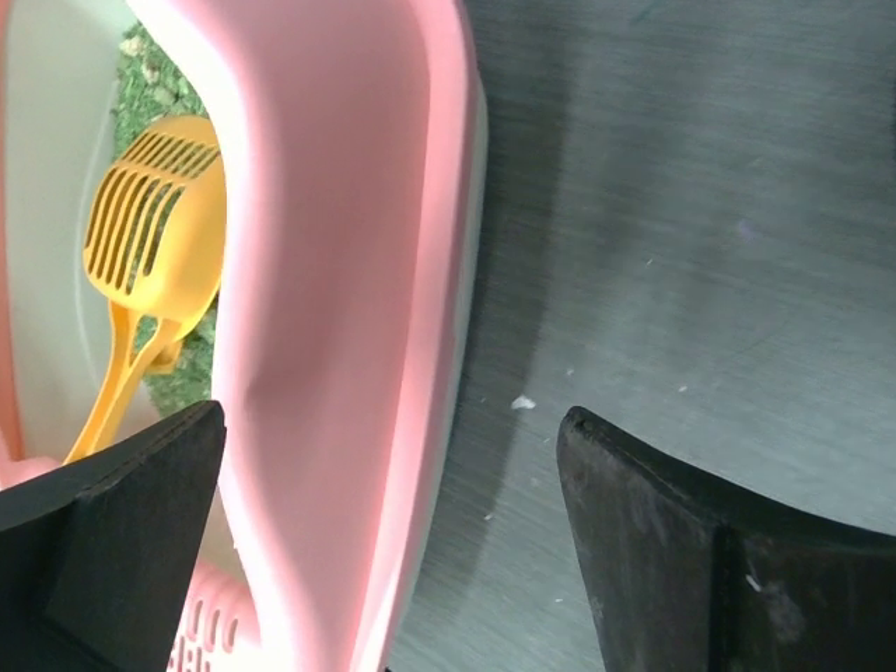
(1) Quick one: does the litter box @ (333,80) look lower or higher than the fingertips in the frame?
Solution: higher
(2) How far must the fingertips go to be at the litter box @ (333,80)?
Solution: approximately 0.091 metres
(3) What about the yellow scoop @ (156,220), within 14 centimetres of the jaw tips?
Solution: no
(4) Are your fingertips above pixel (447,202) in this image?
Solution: no
